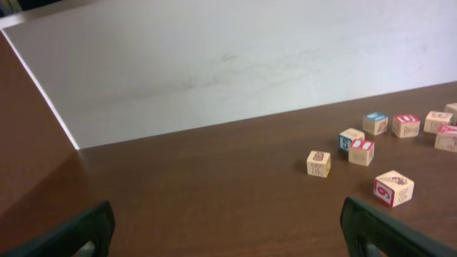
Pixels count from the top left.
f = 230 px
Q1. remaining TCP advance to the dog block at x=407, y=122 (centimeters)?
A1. approx. 30.0 cm

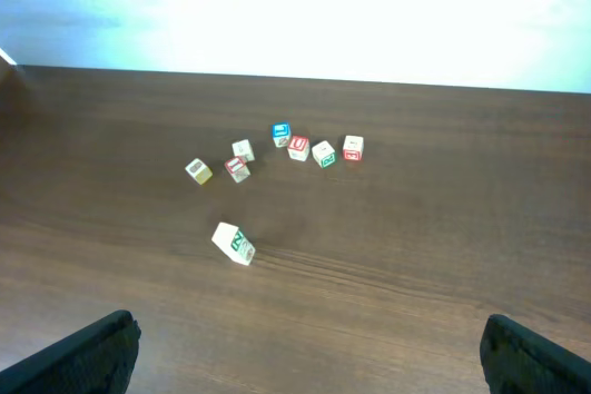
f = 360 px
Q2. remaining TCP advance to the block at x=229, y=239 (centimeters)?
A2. approx. 36.7 cm

